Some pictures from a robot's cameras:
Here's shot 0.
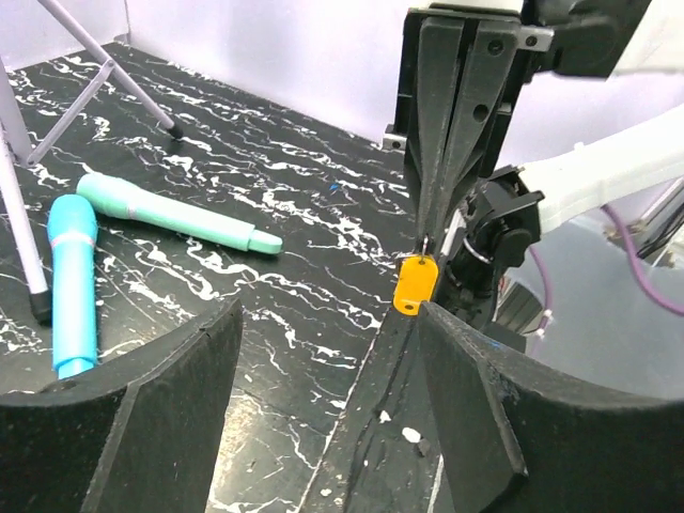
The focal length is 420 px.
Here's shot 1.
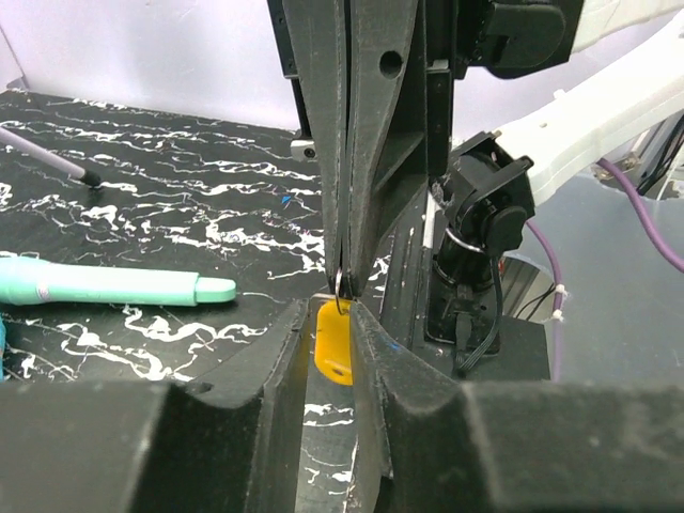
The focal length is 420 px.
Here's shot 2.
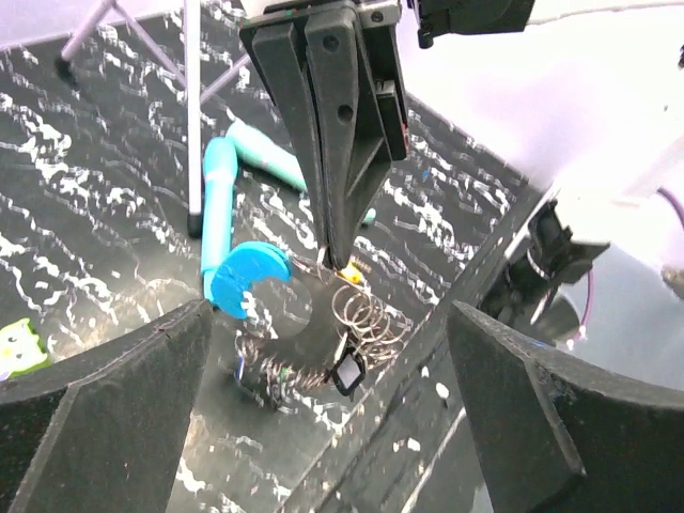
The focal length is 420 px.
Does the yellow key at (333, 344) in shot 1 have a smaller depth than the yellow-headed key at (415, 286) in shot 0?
yep

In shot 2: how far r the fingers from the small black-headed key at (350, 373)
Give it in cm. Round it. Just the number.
13

